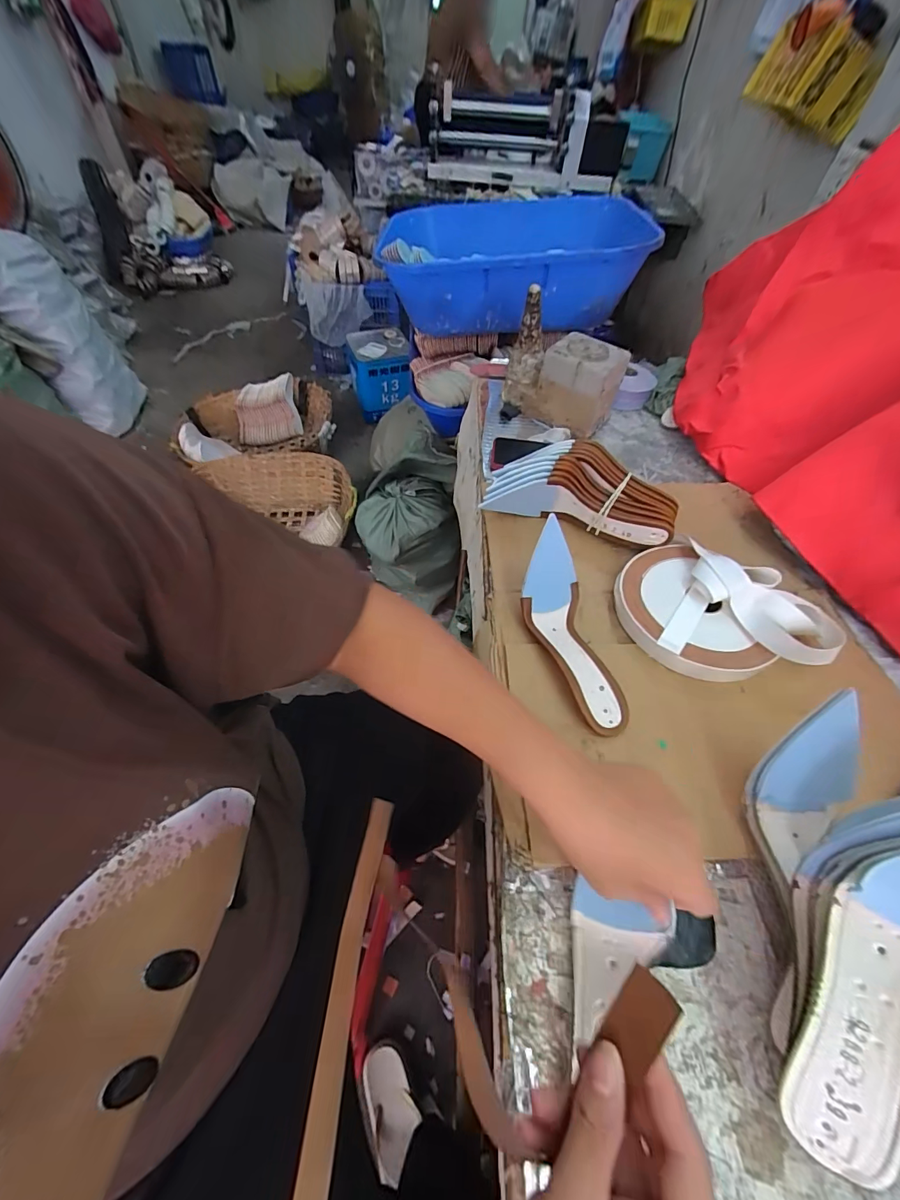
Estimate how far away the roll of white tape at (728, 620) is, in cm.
48.7
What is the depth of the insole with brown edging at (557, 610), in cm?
46.7
